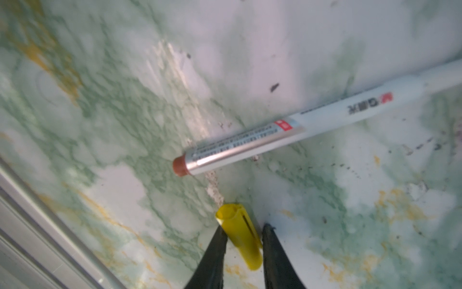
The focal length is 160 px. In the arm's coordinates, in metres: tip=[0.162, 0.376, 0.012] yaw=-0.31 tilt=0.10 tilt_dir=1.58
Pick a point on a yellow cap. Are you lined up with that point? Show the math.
Yellow cap: at (231, 216)
Spot straight below the gripper: (242, 232)
Offset right in the image ≈ -0.005 m
Offset up in the image ≈ 0.016 m
Image right, in the arm's axes = (cos(yaw), sin(yaw)) = (cos(-0.31), sin(-0.31)) = (0.952, -0.305)
Image up, in the arm's axes = (-sin(yaw), cos(yaw)) = (0.305, 0.952)
Move = offset right * image right + offset up * image up = -0.005 * (0.952, -0.305) + 0.016 * (0.305, 0.952) = (0.000, 0.017) m
Goal = tip + move = (0.162, 0.376) + (0.000, 0.017) = (0.162, 0.393) m
Length of the move = sqrt(0.000^2 + 0.017^2) = 0.017 m
Lined up (within 0.02 m)? 0.017 < 0.02, so yes
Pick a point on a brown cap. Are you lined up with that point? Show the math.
Brown cap: at (180, 169)
Spot straight below the gripper: (242, 232)
Offset right in the image ≈ -0.028 m
Offset up in the image ≈ 0.044 m
Image right, in the arm's axes = (cos(yaw), sin(yaw)) = (cos(-0.31), sin(-0.31)) = (0.952, -0.305)
Image up, in the arm's axes = (-sin(yaw), cos(yaw)) = (0.305, 0.952)
Move = offset right * image right + offset up * image up = -0.028 * (0.952, -0.305) + 0.044 * (0.305, 0.952) = (-0.013, 0.050) m
Goal = tip + move = (0.162, 0.376) + (-0.013, 0.050) = (0.149, 0.426) m
Length of the move = sqrt((-0.013)^2 + 0.050^2) = 0.052 m
Lined up (within 0.02 m)? 0.052 >= 0.02, so no
